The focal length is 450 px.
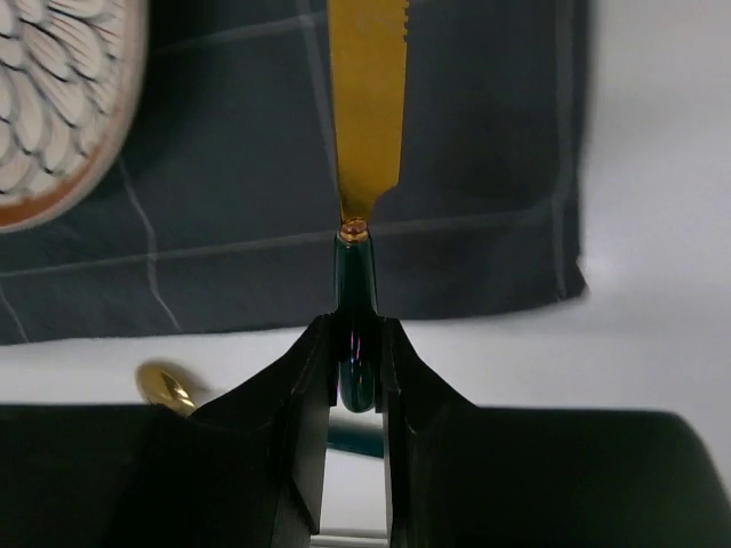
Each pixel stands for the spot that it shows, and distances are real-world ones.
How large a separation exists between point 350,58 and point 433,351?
0.166 metres

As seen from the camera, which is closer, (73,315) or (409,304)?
(409,304)

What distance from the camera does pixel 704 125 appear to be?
6.79 inches

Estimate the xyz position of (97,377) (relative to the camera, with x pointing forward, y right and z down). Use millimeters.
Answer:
(277, -174, 67)

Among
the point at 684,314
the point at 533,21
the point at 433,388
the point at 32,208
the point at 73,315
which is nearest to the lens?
the point at 433,388

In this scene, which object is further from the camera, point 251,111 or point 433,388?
point 251,111

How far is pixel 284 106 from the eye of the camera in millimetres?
186

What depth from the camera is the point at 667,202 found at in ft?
0.614

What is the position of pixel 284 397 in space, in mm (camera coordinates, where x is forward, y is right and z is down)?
(83, -17, 24)

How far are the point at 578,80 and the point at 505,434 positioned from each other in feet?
0.572

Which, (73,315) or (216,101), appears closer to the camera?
(216,101)

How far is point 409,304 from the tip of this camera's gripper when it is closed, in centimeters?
6.9

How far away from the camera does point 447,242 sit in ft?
0.657

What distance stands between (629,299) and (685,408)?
0.076 meters

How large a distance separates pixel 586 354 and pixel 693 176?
0.095 metres

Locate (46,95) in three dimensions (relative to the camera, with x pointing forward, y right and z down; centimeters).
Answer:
(18.9, -14.1, -7.5)

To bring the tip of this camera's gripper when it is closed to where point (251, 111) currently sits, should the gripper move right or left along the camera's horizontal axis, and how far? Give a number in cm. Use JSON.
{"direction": "left", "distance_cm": 4.6}

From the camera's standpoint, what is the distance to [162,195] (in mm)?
209

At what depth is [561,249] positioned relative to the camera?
0.198 metres

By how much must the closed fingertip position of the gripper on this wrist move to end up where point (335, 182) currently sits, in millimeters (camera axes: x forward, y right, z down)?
(48, -12, -58)

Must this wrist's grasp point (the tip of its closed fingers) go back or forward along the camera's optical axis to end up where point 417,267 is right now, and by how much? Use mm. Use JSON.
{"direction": "forward", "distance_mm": 57}

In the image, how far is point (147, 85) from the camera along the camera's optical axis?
0.618 ft

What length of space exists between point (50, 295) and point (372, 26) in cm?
23.3

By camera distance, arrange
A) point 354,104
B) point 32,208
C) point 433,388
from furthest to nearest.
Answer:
point 32,208 → point 354,104 → point 433,388

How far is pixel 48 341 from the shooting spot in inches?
10.63

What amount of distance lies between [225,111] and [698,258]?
21.6cm

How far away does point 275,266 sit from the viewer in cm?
21.6
